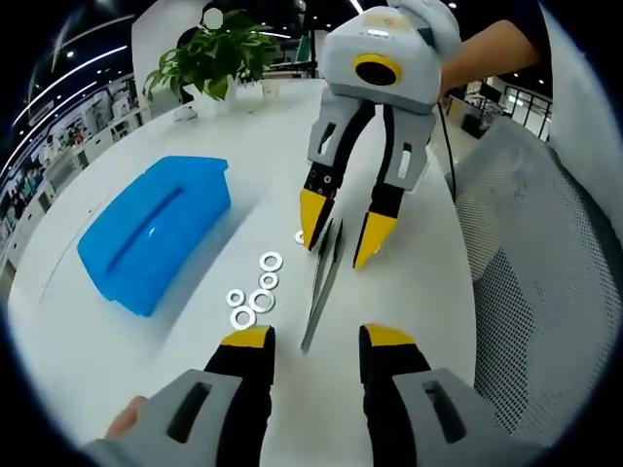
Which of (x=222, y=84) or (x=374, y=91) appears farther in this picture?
(x=222, y=84)

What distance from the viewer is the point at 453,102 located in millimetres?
3158

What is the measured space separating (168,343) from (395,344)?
0.506 feet

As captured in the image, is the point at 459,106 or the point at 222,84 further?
the point at 459,106

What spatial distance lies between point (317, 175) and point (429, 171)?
23.9 cm

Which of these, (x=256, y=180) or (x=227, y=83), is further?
(x=227, y=83)

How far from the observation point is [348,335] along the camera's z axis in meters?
0.127

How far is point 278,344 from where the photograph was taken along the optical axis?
0.121m

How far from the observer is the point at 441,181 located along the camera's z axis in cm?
26.8

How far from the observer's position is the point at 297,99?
607 millimetres

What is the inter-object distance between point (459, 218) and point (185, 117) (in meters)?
0.789

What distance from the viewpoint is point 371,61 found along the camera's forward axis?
0.071 meters

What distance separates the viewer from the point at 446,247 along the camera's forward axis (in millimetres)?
180

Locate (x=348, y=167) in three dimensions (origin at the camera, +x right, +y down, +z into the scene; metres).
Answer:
(0.046, -0.091, 0.273)

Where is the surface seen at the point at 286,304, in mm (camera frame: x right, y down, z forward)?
(-20, 51, 142)

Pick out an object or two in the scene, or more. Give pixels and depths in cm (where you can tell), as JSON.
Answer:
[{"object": "grey mesh chair", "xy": [526, 244]}, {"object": "washers", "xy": [258, 292], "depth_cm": 14.6}, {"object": "tweezers", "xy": [322, 282], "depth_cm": 15.5}]

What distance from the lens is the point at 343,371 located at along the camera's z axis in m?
0.109

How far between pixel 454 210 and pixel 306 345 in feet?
0.775
